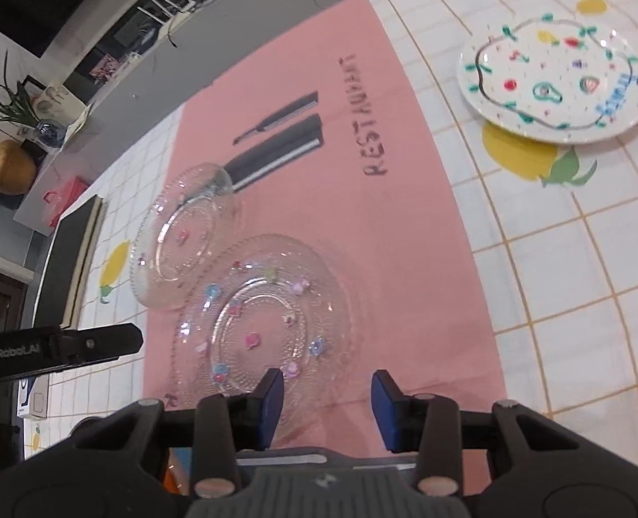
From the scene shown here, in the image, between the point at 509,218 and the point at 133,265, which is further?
the point at 133,265

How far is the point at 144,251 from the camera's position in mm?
377

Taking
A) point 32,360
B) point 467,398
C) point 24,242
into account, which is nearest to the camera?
point 32,360

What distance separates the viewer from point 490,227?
0.20 m

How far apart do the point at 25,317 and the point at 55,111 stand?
1.25 m

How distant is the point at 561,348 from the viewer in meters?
0.15

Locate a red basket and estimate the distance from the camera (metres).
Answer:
(62, 200), 1.585 metres

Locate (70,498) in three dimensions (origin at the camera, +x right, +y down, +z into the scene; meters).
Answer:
(-0.041, 0.038, 0.043)

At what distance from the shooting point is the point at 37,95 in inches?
55.10

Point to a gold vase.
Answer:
[9,167]

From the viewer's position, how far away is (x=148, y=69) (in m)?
1.27

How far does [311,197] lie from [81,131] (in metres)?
1.69

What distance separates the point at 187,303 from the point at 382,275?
0.570 feet

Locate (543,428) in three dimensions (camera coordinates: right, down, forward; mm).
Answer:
(51, 38, 69)

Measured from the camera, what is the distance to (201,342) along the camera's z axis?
28.1cm

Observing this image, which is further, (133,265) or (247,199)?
(133,265)

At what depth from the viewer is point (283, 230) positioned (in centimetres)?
27.8

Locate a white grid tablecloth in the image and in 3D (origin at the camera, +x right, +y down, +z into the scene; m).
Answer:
[613,271], at (0.149, 0.003, 0.151)

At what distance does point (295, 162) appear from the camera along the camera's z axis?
30.3 cm

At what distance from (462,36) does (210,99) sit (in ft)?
1.03
